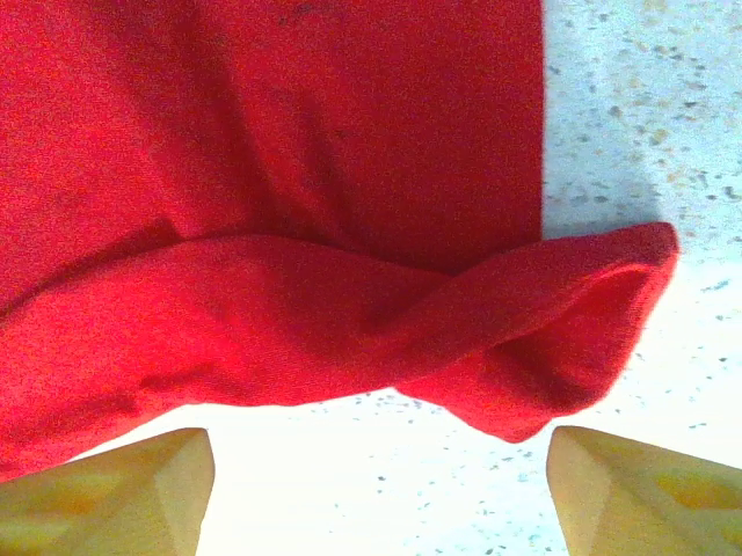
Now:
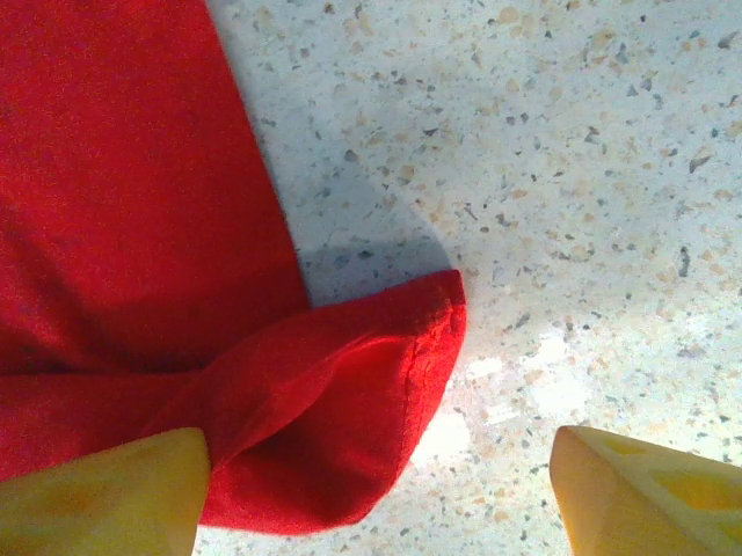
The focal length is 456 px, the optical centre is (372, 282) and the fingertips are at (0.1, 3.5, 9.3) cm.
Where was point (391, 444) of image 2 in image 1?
[611, 361]
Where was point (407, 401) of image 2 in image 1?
[634, 326]
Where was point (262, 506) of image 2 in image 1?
[497, 392]
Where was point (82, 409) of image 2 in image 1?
[348, 281]
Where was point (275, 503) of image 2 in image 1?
[508, 392]
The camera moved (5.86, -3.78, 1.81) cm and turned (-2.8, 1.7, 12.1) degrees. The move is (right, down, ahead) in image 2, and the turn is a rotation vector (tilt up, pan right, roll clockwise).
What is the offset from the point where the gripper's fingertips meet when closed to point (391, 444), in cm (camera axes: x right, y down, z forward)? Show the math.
Same point in image 1: (611, 361)
Lens distortion: small
Without the rotation = (611, 361) rotated by (2.8, -1.7, -12.1) degrees = (602, 288)
Shift in x = 602 − 391 = 211 px
Pixels from centre = 602 − 372 = 230 px
Depth = (focal length × move right − pixels from centre × move ahead) / shift = (456 × 5.86 − 230 × 1.81) / 211 = (2672.16 − 416.3) / 211 = 2255.86 / 211 = 10.7 cm
Right of the camera = (x − centre x) × depth / focal length = (391 − 372) × 10.7 / 456 = 0.4 cm
Down from the camera = (y − centre y) × depth / focal length = (444 − 282) × 10.7 / 456 = 3.8 cm
Offset = (right, down, depth) − fingertips = (0.4, 3.8, 10.7) − (0.1, 3.5, 9.3) = (0.3, 0.3, 1.4) cm
Between the fingers? maybe
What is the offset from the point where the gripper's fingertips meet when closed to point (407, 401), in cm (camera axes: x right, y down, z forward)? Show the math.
Same point in image 1: (634, 326)
Lens distortion: small
Without the rotation = (634, 326) rotated by (2.8, -1.7, -12.1) degrees = (617, 250)
Shift in x = 617 − 407 = 210 px
Pixels from centre = 617 − 372 = 245 px
Depth = (focal length × move right − pixels from centre × move ahead) / shift = (456 × 5.86 − 245 × 1.81) / 210 = (2672.16 − 443.45) / 210 = 2228.71 / 210 = 10.6 cm
Right of the camera = (x − centre x) × depth / focal length = (407 − 372) × 10.6 / 456 = 0.8 cm
Down from the camera = (y − centre y) × depth / focal length = (401 − 282) × 10.6 / 456 = 2.8 cm
Offset = (right, down, depth) − fingertips = (0.8, 2.8, 10.6) − (0.1, 3.5, 9.3) = (0.7, -0.7, 1.3) cm
Between the fingers? maybe
